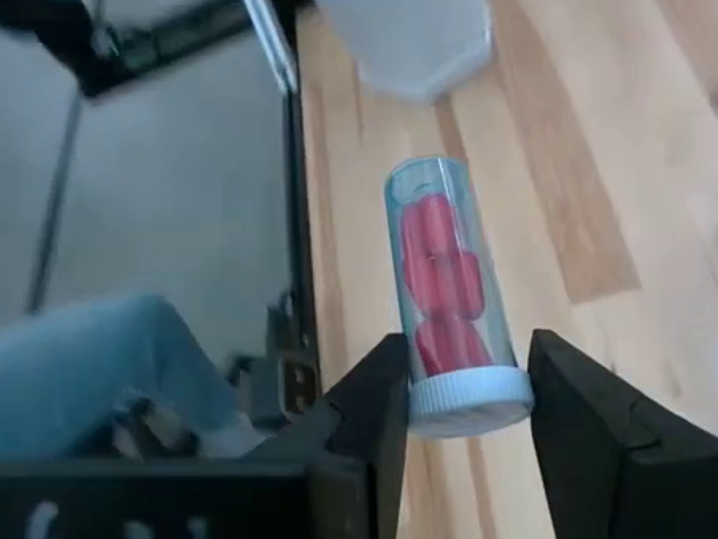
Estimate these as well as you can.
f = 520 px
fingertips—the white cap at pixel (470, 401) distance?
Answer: 17 mm
